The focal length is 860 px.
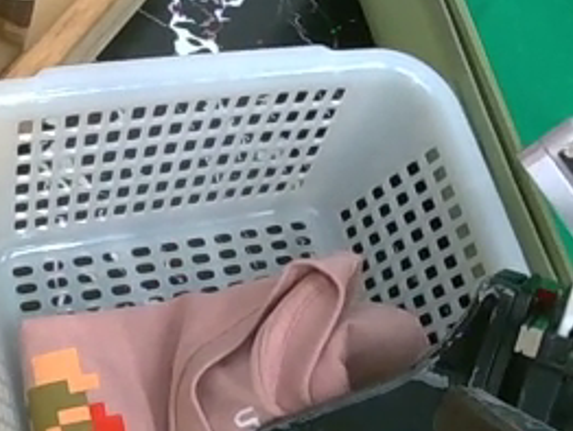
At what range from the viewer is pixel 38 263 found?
0.424m

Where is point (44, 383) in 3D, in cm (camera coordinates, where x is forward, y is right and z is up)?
(37.5, -11.0, -7.6)

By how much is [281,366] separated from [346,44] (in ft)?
0.884

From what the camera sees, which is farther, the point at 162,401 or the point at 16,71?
the point at 16,71

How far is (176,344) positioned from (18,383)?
7.6 cm

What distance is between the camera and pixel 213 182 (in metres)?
0.434

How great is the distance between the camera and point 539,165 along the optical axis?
0.931 ft

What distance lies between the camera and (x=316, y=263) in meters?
0.381

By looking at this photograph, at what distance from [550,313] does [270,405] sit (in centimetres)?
12.4

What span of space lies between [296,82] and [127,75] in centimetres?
7.9

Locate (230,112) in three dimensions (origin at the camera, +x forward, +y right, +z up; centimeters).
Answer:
(39.6, -2.6, 4.7)

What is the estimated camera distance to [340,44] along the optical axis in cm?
56.5

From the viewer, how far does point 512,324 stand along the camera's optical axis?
28.0cm

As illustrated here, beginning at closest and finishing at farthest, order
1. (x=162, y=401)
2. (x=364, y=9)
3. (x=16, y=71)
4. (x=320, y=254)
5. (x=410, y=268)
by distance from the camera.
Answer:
(x=162, y=401), (x=16, y=71), (x=410, y=268), (x=320, y=254), (x=364, y=9)

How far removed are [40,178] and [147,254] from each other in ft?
0.293

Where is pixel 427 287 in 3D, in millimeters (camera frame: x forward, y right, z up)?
(444, 71, -38)

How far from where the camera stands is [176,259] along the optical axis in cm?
45.7

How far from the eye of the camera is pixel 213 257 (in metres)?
0.464

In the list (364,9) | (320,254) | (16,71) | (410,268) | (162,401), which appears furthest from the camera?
(364,9)

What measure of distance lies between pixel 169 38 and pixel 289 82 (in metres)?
0.148

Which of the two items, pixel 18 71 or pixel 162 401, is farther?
pixel 18 71

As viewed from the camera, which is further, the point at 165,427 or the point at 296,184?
the point at 296,184

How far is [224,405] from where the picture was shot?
14.07 inches
